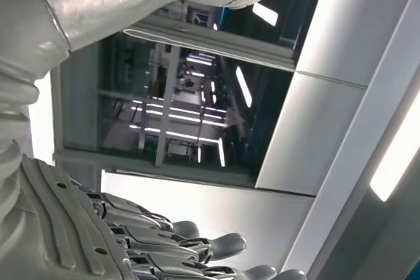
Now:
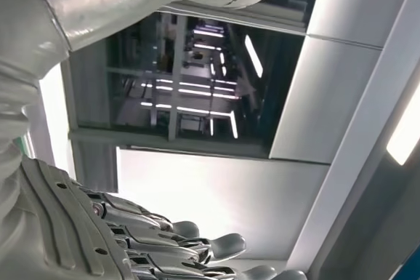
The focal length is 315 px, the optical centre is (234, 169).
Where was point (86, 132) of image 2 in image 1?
[72, 154]
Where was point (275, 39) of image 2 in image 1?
[265, 72]
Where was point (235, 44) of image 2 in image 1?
[226, 74]
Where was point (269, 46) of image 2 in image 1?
[259, 79]
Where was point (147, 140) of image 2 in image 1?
[133, 165]
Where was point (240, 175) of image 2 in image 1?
[226, 204]
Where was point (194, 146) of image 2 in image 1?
[180, 173]
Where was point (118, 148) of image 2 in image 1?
[104, 171]
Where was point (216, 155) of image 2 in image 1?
[202, 182]
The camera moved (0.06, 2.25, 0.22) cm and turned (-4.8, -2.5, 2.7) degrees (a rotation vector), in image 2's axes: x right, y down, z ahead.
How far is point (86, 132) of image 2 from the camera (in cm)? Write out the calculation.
Match in image 1: (72, 154)
Lens distortion: small
With the camera's turn undone = (72, 154) rotated by (4.8, 2.5, -2.7) degrees = (87, 135)
Parallax in y = 135 - 132 = 3 px, too small to triangulate
Estimated depth ≈ 312.5 cm
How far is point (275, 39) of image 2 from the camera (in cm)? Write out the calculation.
Match in image 1: (265, 72)
Lens distortion: small
With the camera's turn undone = (265, 72) rotated by (4.8, 2.5, -2.7) degrees = (275, 40)
Parallax in y = 40 - 39 = 1 px, too small to triangulate
Estimated depth ≈ 292.2 cm
